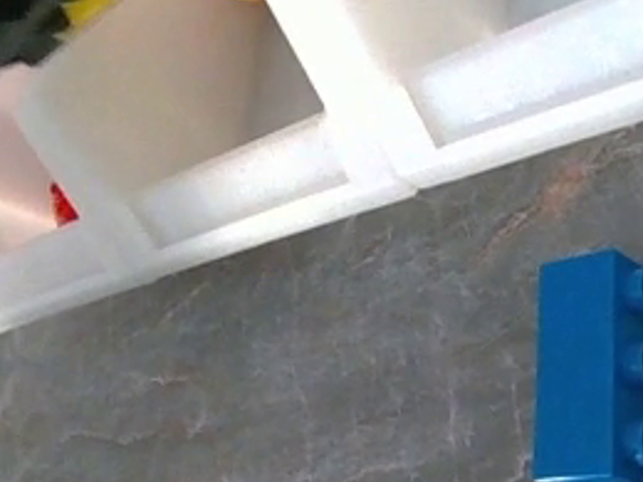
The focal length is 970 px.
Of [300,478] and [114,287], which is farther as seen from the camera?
[114,287]

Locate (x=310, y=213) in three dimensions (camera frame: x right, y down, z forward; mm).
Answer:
(-2, -7, 279)

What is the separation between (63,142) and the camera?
1.059ft

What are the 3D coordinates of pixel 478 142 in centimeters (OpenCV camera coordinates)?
(3.8, -2.4, 23.3)

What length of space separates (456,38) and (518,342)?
0.272 feet

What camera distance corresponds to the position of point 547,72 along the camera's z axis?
21.5cm

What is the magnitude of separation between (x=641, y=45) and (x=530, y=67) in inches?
1.05

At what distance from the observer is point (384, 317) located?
0.287 m

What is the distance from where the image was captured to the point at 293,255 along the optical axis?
0.331 meters

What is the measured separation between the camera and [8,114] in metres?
0.444

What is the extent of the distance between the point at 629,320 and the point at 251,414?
15.9cm

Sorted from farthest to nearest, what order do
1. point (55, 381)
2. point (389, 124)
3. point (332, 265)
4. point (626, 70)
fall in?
point (55, 381)
point (332, 265)
point (389, 124)
point (626, 70)

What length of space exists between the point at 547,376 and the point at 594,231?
5.7 cm

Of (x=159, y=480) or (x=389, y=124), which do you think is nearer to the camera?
(x=389, y=124)

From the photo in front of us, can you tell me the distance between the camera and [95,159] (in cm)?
32.4

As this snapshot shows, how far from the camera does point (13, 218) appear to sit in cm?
43.4

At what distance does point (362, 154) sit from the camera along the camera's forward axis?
0.834 ft

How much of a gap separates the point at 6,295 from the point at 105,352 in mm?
43

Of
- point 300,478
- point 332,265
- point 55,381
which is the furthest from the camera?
point 55,381

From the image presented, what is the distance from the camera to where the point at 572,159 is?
253 millimetres

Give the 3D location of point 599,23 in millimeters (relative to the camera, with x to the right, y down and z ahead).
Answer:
(59, -46, 203)

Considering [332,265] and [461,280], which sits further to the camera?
[332,265]
